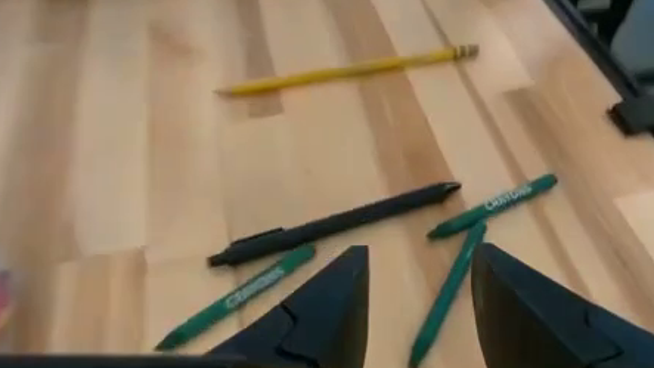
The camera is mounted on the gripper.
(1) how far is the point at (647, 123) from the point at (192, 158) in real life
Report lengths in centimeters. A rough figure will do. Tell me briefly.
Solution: approx 29 centimetres
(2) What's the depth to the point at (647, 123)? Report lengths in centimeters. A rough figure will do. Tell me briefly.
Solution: Close to 29 centimetres.
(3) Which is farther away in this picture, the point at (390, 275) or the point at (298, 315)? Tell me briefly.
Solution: Probably the point at (390, 275).
